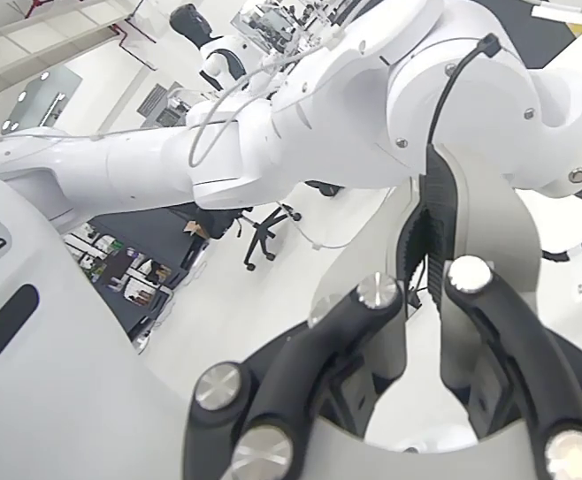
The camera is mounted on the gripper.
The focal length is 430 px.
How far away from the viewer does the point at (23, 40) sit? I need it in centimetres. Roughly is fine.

550

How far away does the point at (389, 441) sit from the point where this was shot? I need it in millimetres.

526

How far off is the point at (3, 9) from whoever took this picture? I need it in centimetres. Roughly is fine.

544

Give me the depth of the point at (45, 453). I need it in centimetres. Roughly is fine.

39

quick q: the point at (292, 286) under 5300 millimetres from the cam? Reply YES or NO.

YES.

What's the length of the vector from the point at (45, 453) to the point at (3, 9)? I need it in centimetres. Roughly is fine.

662

